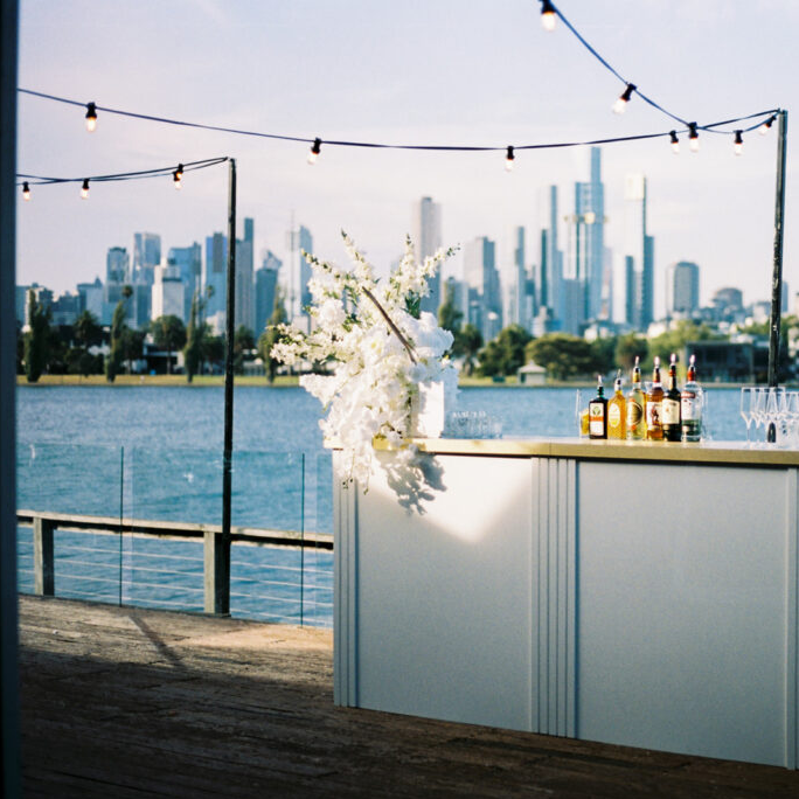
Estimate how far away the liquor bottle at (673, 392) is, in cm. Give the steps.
Opposite edges: (671, 354), (671, 442)
Physical size: about 30.4 cm
Size in the image = 442 - 354 = 88 px
Focal length: about 1300 px
Depth = focal length * physical size / size in the image = 1300 * 30.4 / 88 = 449.1 cm
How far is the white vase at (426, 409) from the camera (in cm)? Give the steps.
Opposite edges: (429, 381), (429, 438)
Physical size: about 20.8 cm
Size in the image = 438 - 381 = 57 px
Depth = focal length * physical size / size in the image = 1300 * 20.8 / 57 = 474.4 cm
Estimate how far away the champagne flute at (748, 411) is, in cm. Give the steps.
Opposite edges: (746, 387), (749, 441)
Physical size: about 18.1 cm
Size in the image = sqrt((749 - 746)^2 + (441 - 387)^2) = 54 px
Depth = focal length * physical size / size in the image = 1300 * 18.1 / 54 = 435.7 cm
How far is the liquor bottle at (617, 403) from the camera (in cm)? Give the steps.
Opposite edges: (617, 375), (615, 439)
Physical size: about 22.8 cm
Size in the image = sqrt((617 - 615)^2 + (439 - 375)^2) = 64 px
Depth = focal length * physical size / size in the image = 1300 * 22.8 / 64 = 463.1 cm
